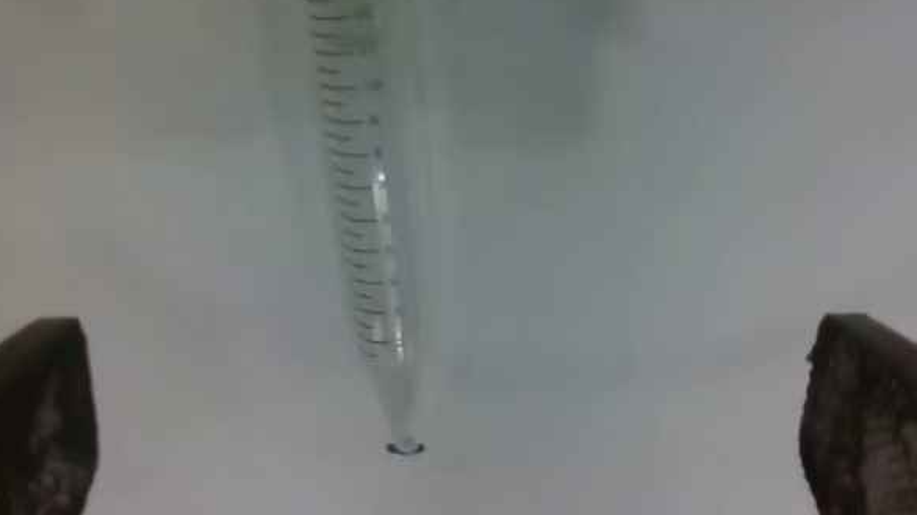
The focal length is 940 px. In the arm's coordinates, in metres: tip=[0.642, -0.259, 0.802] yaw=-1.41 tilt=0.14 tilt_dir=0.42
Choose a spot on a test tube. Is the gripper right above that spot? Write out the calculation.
Test tube: at (357, 126)
Spot straight below the gripper: (447, 193)
Gap right in the picture ≈ -0.019 m
Gap up in the picture ≈ 0.015 m
Picture right, in the arm's axes = (cos(yaw), sin(yaw)) = (cos(-1.41), sin(-1.41)) = (0.160, -0.987)
Picture up, in the arm's axes = (-sin(yaw), cos(yaw)) = (0.987, 0.160)
Move = gap right · picture right + gap up · picture up = -0.019 · (0.160, -0.987) + 0.015 · (0.987, 0.160) = (0.012, 0.021) m
Goal = tip + move = (0.642, -0.259) + (0.012, 0.021) = (0.654, -0.238) m
Length of the move = √(0.012² + 0.021²) = 0.024 m
Lined up (within 0.02 m)? 0.024 ≥ 0.02, so no
